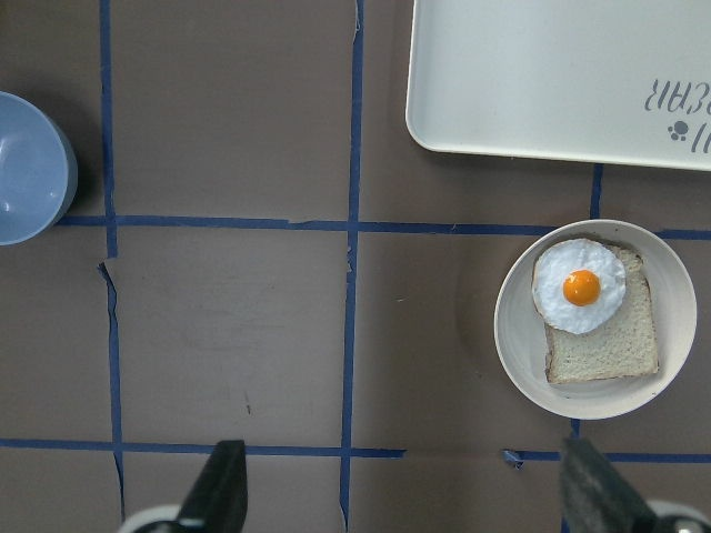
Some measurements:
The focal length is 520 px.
Operator: In which lateral direction, left or right, does the plate at (519, 333) sit relative to the gripper?
Robot: right
Operator: tcp to the plate at (519, 333) along the approach axis, how far
[millimetres] Number only.
Robot: 360
